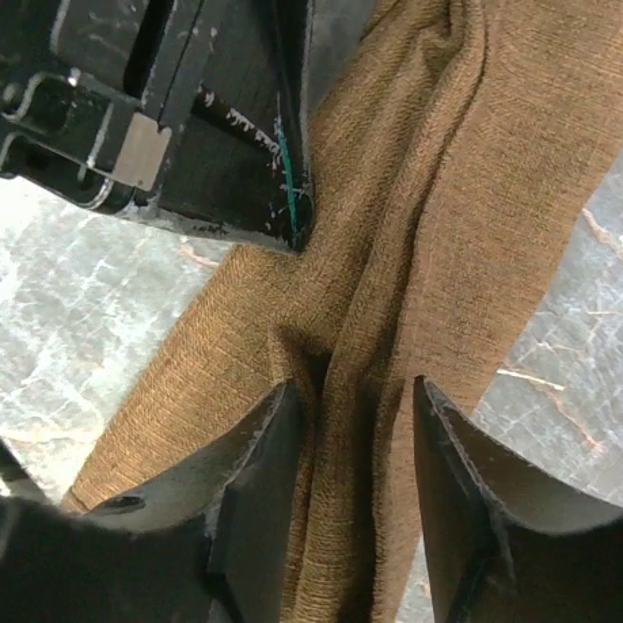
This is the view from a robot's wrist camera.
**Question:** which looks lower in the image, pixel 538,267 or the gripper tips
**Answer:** In the image, the gripper tips appear lower than pixel 538,267.

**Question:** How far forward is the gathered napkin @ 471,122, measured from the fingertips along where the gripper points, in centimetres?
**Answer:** For the fingertips to be even with the gathered napkin @ 471,122, the arm must advance 7.0cm.

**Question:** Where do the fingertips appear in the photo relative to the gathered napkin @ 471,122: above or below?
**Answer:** The fingertips appear below the gathered napkin @ 471,122 in the photo.

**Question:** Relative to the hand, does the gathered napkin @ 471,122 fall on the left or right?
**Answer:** The lateral correction needed for the gathered napkin @ 471,122 is to the right.

